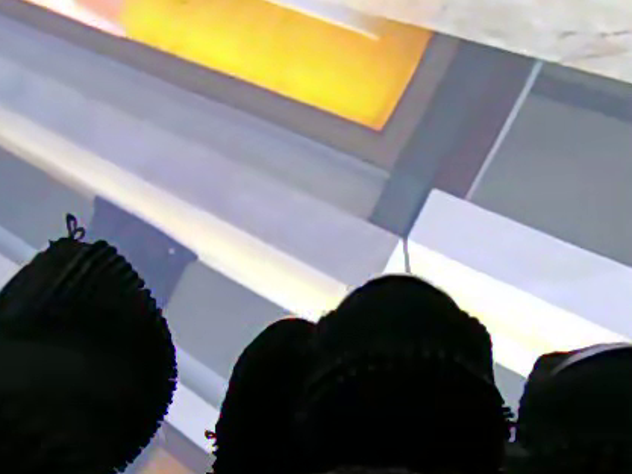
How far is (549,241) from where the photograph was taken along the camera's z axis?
1.370ft

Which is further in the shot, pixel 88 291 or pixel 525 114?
pixel 525 114

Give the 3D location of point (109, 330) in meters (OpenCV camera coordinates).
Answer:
(-0.021, 0.010, 0.089)

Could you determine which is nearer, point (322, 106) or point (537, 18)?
point (537, 18)

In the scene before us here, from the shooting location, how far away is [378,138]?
50.5cm

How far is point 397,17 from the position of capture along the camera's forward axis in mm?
513

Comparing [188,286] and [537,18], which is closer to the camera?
[537,18]

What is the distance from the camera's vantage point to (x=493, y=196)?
17.58 inches

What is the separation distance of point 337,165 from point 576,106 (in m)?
0.148

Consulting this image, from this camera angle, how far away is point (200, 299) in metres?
0.548

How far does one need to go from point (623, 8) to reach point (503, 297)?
155 mm

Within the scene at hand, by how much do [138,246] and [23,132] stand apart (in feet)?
0.613

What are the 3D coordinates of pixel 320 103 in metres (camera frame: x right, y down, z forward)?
(0.005, -0.080, 0.540)

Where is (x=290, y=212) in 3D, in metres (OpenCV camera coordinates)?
(-0.014, -0.013, 0.525)

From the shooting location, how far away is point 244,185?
55.5 centimetres

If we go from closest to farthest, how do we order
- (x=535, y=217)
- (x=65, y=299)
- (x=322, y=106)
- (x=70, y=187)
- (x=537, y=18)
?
(x=65, y=299)
(x=537, y=18)
(x=535, y=217)
(x=322, y=106)
(x=70, y=187)

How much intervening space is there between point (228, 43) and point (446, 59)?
0.175 m

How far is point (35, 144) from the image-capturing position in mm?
707

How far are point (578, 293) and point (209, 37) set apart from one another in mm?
338

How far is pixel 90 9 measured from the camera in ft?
1.074

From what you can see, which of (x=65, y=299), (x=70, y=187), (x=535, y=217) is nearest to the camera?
(x=65, y=299)

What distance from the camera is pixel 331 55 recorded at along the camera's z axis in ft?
1.800

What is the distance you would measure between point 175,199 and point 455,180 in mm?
212
